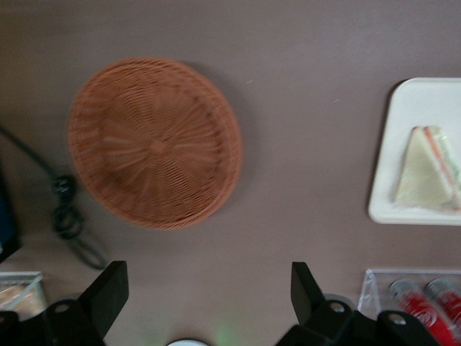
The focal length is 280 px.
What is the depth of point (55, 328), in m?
0.093
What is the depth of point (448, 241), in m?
0.558
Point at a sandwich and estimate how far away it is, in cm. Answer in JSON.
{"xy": [424, 174], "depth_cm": 50.4}
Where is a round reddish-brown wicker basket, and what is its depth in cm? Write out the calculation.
Location: (155, 140)
Endpoints: (68, 143), (241, 143)
Apparent size = 241 - 68 = 173 px
True size ~ 29.3 cm
Distance = focal length * true size / apparent size = 280 * 29.3 / 173 = 47.4 cm
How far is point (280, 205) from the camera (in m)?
0.547
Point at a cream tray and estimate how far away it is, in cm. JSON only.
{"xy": [421, 104], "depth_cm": 46.4}
